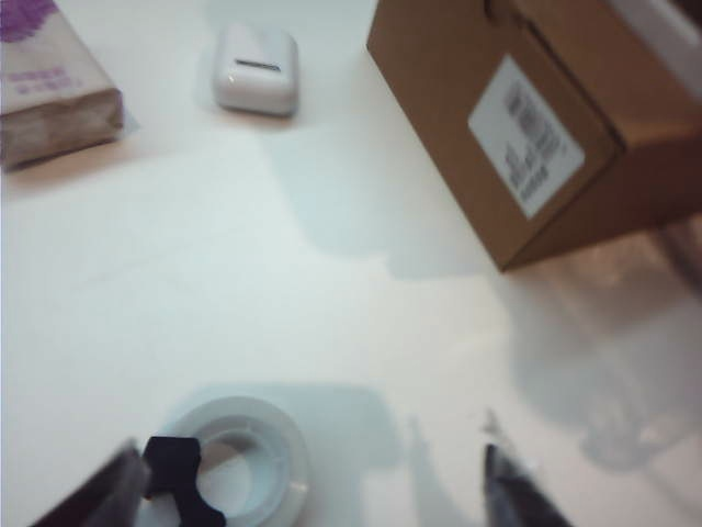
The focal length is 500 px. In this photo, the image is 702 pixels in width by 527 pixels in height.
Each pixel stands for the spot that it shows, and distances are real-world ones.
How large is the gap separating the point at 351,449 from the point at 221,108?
0.567 feet

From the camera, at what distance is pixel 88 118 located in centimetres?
20.4

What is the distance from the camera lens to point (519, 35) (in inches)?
7.76

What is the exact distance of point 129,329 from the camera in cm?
18.3

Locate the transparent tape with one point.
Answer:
(244,462)

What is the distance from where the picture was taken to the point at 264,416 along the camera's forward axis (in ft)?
0.581

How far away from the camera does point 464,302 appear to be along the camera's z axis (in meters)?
0.228

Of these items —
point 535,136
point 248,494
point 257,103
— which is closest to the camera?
point 248,494

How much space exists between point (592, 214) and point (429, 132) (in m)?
0.092

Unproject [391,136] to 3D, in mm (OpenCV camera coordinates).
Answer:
(17, -69, 270)

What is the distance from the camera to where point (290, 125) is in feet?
0.836

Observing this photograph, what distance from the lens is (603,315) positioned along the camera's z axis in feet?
0.802

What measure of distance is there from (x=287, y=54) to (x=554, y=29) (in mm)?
125

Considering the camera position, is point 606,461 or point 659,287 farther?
point 659,287

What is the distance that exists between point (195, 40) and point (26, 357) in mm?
183

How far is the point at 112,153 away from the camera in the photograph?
0.721 ft

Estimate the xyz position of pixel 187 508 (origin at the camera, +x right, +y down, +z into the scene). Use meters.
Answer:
(-0.051, 0.071, 0.147)

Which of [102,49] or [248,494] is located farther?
[102,49]
